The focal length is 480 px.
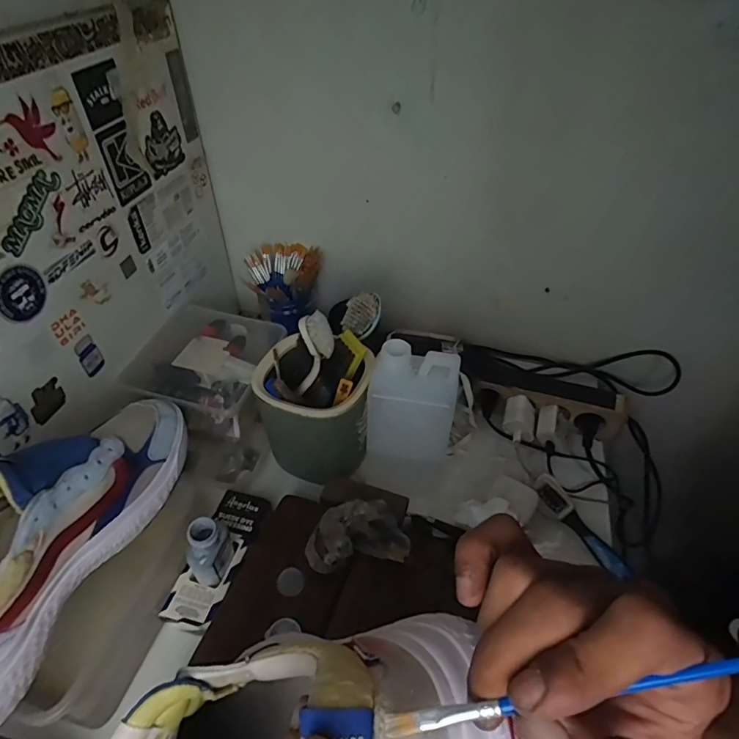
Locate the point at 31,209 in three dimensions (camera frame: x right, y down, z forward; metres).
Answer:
(-0.301, -0.143, 0.426)

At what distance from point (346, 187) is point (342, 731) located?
61.6 centimetres

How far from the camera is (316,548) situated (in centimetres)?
47.5

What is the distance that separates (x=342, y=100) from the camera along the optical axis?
0.555 meters

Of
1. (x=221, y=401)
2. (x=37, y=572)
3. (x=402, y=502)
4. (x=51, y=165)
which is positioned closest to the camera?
(x=37, y=572)

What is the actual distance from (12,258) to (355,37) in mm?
402

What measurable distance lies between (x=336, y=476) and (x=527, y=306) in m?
0.395

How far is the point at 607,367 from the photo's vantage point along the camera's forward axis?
0.742 m

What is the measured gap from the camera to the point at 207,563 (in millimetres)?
452

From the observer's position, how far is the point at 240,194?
2.284 feet

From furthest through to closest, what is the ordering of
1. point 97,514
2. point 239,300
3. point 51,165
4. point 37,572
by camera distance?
point 239,300
point 51,165
point 97,514
point 37,572

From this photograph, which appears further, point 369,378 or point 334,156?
point 334,156

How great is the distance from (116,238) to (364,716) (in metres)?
0.529

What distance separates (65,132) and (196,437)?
1.172ft

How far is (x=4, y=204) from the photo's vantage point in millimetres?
402

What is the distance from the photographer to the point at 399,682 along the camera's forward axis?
7.65 inches

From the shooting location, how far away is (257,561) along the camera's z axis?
0.493 meters

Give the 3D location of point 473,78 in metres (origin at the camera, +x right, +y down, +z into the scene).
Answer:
(0.122, -0.343, 0.564)

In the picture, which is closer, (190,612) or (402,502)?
(190,612)

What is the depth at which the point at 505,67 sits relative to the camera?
494 millimetres

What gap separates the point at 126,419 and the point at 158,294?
9.20 inches

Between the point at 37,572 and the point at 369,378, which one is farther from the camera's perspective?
the point at 369,378

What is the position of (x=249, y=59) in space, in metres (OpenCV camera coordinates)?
(-0.139, -0.359, 0.554)
